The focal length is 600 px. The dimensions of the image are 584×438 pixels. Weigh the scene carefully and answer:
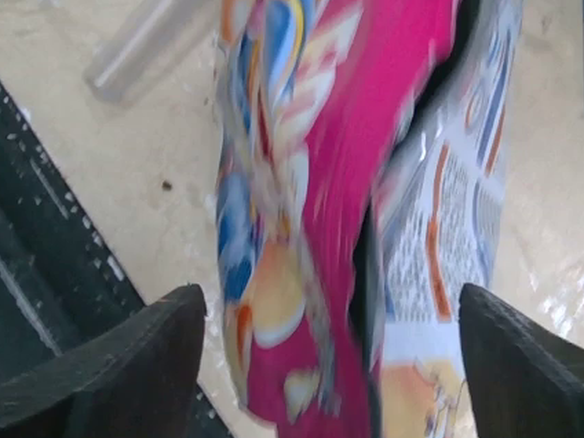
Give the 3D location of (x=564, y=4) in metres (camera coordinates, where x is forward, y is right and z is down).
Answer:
(0.423, 0.199, -0.156)

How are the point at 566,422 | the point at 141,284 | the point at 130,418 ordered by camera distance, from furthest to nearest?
the point at 141,284 > the point at 130,418 > the point at 566,422

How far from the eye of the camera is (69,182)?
420 millimetres

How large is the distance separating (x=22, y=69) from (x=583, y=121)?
0.40m

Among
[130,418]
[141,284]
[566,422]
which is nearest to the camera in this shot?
[566,422]

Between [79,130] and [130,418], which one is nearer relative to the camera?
[130,418]

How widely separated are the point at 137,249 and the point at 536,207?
0.911 ft

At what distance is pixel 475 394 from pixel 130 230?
315 millimetres

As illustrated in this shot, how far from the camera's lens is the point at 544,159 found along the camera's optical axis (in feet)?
1.35

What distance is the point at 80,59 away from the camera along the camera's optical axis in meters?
0.43

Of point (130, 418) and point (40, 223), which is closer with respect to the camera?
point (130, 418)

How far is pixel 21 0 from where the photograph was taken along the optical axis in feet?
1.42

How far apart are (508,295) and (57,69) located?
35.1cm

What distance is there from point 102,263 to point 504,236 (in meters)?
0.28

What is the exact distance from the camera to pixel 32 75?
0.43 m

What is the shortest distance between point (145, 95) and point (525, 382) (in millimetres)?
368

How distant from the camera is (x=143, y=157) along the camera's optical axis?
1.378 ft

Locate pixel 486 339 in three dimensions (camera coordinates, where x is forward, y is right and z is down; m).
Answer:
(0.133, 0.044, 0.027)

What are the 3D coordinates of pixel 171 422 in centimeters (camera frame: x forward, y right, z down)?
(14.1, -2.8, 4.7)

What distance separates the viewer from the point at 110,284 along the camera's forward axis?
0.41 m

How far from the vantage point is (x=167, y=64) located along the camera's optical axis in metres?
0.43

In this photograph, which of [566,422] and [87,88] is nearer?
[566,422]

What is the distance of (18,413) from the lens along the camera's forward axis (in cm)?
7.7
